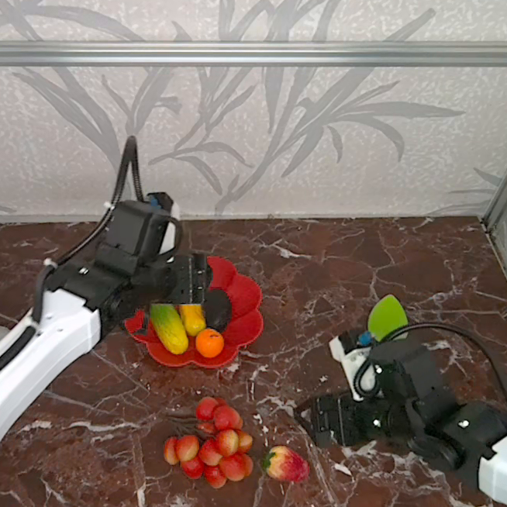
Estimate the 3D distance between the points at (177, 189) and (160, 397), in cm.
46.5
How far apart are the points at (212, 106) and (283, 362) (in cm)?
49.2
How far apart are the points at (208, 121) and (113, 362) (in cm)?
48.8
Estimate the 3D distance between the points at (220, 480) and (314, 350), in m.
0.304
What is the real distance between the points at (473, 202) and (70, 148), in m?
0.876
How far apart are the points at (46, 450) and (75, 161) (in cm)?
57.0
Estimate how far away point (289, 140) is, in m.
1.136
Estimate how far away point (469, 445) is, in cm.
56.9
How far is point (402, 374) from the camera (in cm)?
63.9
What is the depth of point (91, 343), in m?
0.585
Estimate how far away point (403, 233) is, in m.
1.225
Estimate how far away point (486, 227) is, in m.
1.261
